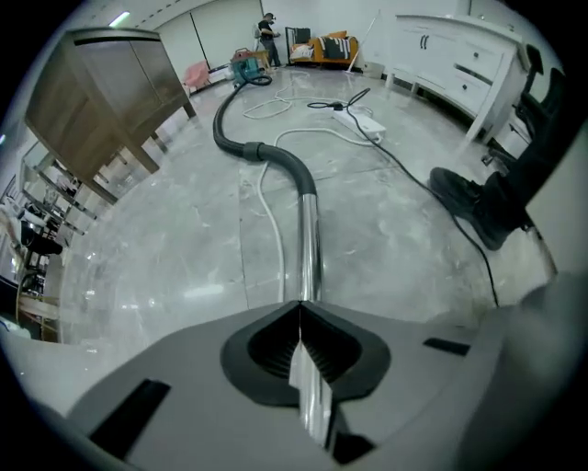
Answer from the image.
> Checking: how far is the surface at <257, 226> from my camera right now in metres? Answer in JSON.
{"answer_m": 0.250}
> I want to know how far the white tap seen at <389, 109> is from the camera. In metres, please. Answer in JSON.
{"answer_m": null}
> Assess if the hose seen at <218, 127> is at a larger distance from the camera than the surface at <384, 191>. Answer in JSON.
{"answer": true}
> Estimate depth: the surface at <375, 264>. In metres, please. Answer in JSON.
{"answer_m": 0.203}
